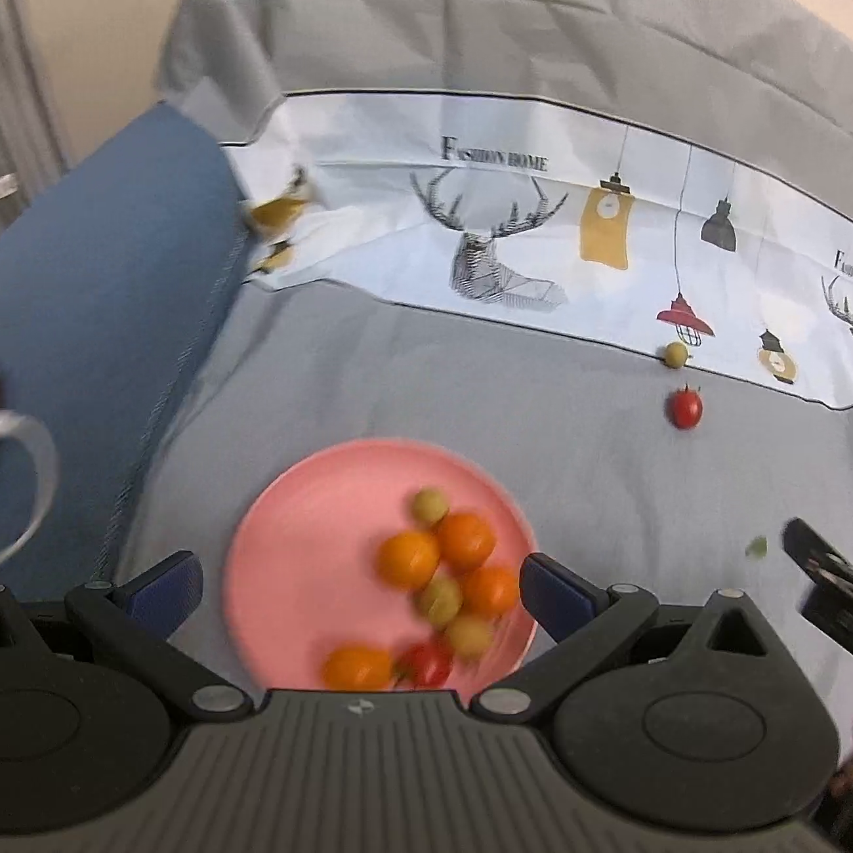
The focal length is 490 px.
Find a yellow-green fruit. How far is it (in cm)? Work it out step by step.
Pixel: (437, 602)
Edge pixels: (424, 618), (457, 583)
Apparent size = √((457 - 424)² + (618 - 583)²) = 48 px
Real size ≈ 3.0 cm
Depth = focal length × real size / apparent size = 490 × 3.0 / 48 = 30.6 cm
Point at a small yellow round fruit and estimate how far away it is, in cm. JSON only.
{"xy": [674, 356], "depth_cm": 41.2}
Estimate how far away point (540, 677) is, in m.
0.065
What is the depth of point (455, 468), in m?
0.341
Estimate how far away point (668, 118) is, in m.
0.389
